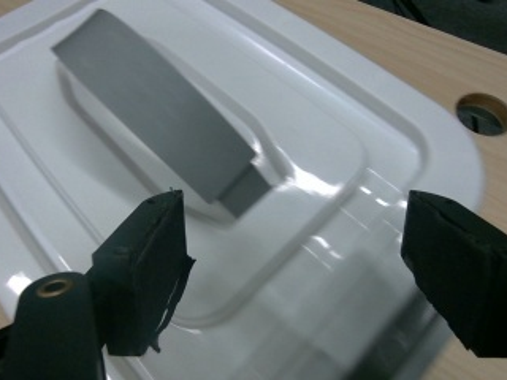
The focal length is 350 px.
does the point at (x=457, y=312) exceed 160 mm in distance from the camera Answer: no
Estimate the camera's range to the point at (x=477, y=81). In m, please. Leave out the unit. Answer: 0.316
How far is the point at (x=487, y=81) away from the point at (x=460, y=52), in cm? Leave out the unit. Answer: 4.2
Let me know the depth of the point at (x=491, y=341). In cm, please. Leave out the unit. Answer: 7.1
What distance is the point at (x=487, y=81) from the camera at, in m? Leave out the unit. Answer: 0.315
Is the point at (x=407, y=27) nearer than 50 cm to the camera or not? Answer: yes
